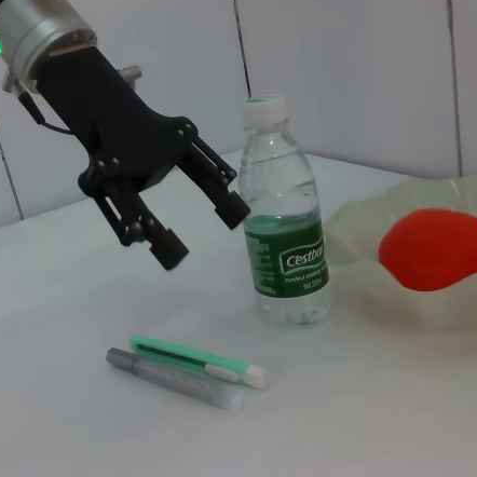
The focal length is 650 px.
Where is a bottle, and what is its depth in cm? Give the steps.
Pixel: (284, 230)
Edges: (265, 97), (296, 324)
Span in the image = sqrt((296 - 265)**2 + (324 - 97)**2) = 229 px
Physical span ~ 17.7 cm
Depth = focal length * physical span / span in the image = 650 * 17.7 / 229 = 50.2 cm
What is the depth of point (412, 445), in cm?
36.5
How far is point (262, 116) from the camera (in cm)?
46.2
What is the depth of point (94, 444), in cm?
42.7
